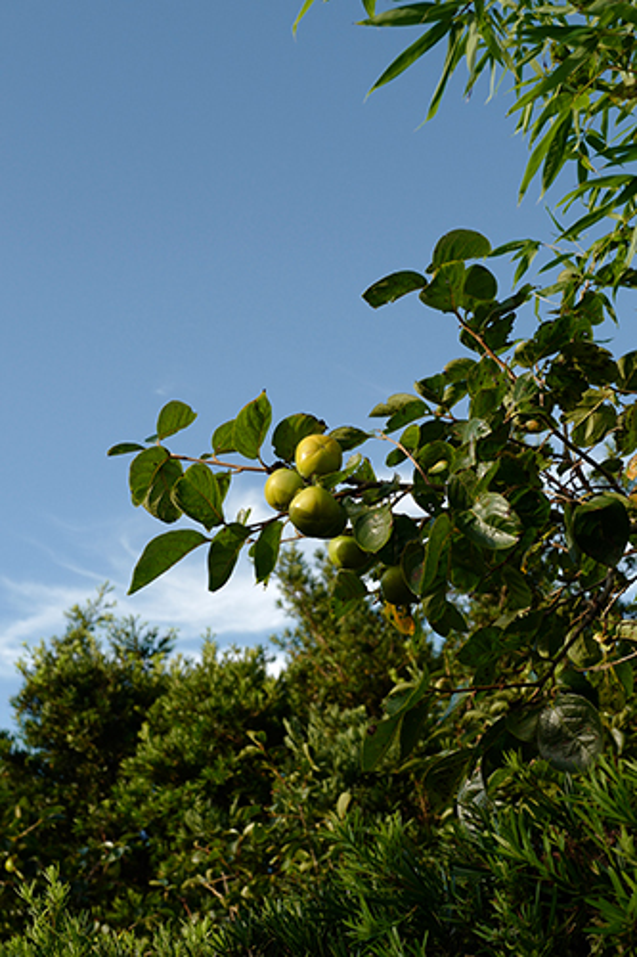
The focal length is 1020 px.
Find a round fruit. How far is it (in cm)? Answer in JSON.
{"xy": [318, 513], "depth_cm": 100.2}
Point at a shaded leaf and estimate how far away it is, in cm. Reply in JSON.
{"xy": [571, 734], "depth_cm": 106.5}
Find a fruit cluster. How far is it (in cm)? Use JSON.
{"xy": [326, 511], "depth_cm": 100.4}
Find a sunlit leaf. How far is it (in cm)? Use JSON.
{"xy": [163, 556], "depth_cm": 101.8}
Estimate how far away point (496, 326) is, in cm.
130.5
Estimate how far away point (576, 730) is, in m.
1.063
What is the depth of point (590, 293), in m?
1.409
